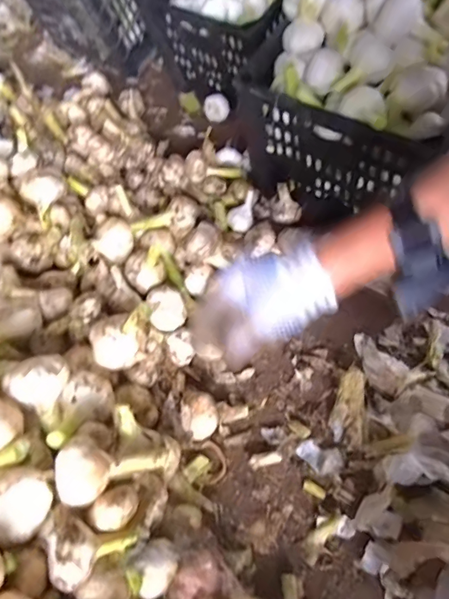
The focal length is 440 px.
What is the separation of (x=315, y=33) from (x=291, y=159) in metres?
0.17

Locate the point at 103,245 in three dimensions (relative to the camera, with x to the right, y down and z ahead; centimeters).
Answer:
(-16.5, -7.4, 59.7)

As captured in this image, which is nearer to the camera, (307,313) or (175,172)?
(307,313)

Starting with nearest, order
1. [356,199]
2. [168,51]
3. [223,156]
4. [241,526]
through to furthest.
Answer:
[241,526], [356,199], [223,156], [168,51]

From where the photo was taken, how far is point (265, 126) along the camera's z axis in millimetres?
660

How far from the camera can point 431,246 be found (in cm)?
33.8

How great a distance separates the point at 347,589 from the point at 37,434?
0.35m

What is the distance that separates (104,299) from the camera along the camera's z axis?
1.858ft

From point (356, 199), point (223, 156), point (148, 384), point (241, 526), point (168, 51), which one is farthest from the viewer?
point (168, 51)

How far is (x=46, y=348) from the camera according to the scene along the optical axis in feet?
1.73

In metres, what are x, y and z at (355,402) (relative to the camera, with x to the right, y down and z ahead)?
(0.158, 0.124, 0.524)

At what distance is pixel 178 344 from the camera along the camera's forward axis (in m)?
0.56

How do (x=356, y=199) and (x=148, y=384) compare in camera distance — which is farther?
(x=356, y=199)

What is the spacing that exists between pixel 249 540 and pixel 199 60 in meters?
0.84

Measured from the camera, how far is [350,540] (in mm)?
465

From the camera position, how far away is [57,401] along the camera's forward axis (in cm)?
45.7

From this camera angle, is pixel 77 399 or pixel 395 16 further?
pixel 395 16

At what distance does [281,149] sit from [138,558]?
574 mm

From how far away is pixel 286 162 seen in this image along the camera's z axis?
697mm

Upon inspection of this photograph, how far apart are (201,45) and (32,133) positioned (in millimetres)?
350

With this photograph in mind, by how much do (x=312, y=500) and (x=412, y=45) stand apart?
57.9 cm

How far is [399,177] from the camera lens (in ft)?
1.83

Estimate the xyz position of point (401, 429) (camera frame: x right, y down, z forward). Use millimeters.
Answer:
(209, 153, 514)
